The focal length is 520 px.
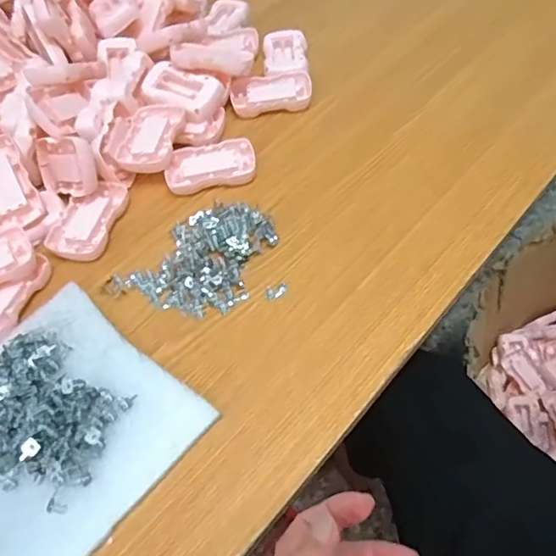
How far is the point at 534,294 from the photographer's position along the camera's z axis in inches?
41.29

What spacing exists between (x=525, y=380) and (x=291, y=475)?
75.0 centimetres

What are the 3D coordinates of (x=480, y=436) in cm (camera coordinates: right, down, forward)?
(21.5, 16.8, 55.0)

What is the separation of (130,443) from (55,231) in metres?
0.23

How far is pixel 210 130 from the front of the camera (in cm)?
56.1

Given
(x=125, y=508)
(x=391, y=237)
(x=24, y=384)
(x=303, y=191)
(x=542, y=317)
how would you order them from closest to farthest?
(x=125, y=508) → (x=24, y=384) → (x=391, y=237) → (x=303, y=191) → (x=542, y=317)

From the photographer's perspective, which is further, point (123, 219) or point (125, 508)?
point (123, 219)

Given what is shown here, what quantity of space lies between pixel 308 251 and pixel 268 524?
0.22m

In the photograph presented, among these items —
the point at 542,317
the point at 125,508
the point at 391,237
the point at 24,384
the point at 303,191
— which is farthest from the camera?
the point at 542,317

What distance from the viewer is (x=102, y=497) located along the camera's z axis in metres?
0.34

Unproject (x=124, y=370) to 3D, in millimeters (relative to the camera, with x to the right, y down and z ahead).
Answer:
(-118, 71, 395)

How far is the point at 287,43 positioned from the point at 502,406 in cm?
68.9

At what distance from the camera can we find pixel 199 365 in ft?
1.29

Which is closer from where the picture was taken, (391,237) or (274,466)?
(274,466)

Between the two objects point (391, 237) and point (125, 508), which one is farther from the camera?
point (391, 237)

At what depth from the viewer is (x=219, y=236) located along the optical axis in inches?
18.29

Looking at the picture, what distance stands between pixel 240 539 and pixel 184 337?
154mm

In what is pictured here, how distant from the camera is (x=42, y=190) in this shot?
53.7 centimetres

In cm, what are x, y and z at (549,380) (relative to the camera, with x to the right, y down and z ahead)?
(49.1, 18.5, 93.4)

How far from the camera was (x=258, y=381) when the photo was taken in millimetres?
384

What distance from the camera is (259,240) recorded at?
1.499 ft

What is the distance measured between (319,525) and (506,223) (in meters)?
0.30

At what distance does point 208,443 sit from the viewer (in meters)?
0.36
